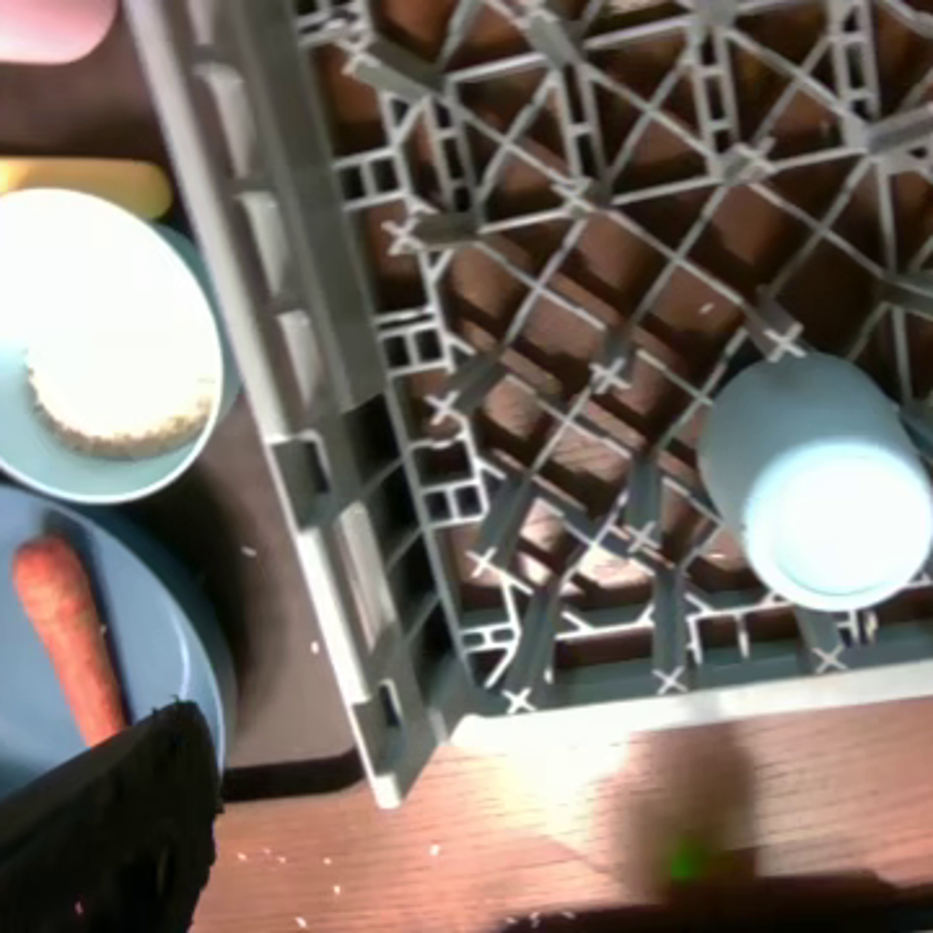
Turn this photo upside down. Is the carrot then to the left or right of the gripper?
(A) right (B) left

(A) right

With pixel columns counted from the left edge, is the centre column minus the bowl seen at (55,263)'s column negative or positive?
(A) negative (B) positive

(B) positive

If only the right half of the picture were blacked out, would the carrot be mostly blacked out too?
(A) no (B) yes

(A) no

